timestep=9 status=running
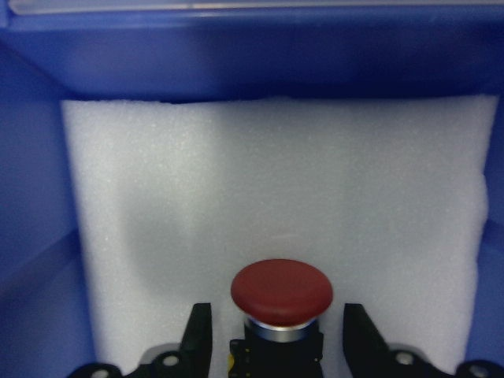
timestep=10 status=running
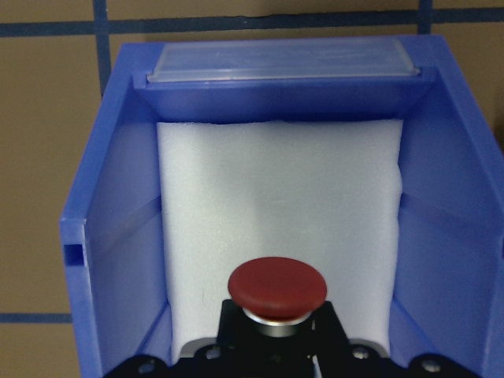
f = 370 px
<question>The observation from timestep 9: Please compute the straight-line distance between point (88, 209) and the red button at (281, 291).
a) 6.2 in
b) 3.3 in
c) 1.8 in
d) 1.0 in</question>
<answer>b) 3.3 in</answer>
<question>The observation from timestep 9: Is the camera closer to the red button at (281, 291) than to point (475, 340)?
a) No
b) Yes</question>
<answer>b) Yes</answer>
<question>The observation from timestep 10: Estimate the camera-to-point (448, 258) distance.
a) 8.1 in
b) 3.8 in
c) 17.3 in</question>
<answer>a) 8.1 in</answer>
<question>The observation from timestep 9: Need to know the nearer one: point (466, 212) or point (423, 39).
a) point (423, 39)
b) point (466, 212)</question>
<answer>a) point (423, 39)</answer>
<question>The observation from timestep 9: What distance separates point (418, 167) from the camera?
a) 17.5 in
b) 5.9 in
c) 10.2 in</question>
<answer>b) 5.9 in</answer>
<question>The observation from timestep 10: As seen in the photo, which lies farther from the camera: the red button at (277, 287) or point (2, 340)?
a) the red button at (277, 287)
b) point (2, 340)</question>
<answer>b) point (2, 340)</answer>
